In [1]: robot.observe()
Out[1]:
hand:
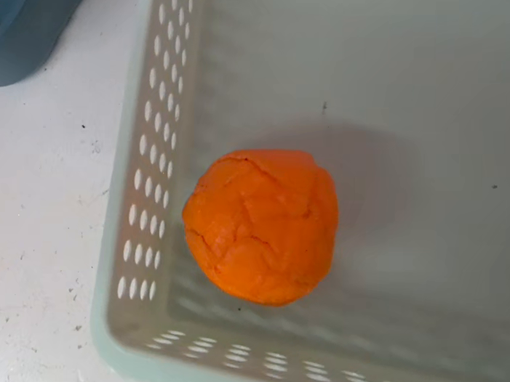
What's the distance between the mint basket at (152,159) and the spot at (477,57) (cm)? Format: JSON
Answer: {"value_cm": 16.3}
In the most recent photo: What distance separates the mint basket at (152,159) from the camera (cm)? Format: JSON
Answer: {"value_cm": 23.2}
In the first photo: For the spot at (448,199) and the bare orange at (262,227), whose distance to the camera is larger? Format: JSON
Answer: {"value": "spot at (448,199)"}
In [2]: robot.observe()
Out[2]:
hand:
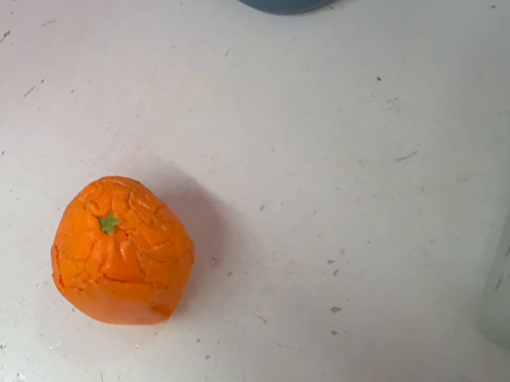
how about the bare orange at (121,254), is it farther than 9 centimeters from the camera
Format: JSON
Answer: {"value": true}
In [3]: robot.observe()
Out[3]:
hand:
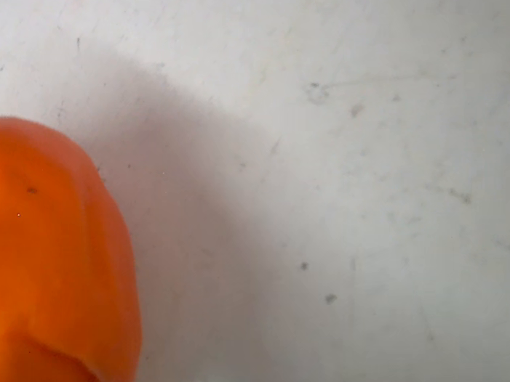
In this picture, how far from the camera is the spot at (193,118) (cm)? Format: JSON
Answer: {"value_cm": 13.0}
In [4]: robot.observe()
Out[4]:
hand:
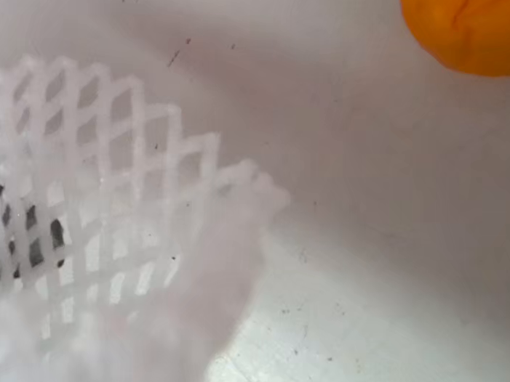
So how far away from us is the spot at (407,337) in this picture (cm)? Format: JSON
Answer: {"value_cm": 21.4}
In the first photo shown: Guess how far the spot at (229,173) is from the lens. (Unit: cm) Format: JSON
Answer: {"value_cm": 22.4}
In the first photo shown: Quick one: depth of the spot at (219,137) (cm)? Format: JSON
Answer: {"value_cm": 28.5}
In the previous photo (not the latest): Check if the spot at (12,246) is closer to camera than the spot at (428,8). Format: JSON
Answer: {"value": true}
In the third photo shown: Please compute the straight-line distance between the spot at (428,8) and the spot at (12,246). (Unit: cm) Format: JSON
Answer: {"value_cm": 10.0}
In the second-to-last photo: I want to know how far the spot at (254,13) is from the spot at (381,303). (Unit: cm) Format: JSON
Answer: {"value_cm": 6.9}
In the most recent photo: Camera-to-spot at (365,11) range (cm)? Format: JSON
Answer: {"value_cm": 23.4}
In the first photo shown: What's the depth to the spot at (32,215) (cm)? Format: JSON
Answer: {"value_cm": 28.3}
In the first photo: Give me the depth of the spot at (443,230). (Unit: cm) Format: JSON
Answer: {"value_cm": 27.6}
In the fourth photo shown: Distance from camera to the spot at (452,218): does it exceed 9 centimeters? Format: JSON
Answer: {"value": true}
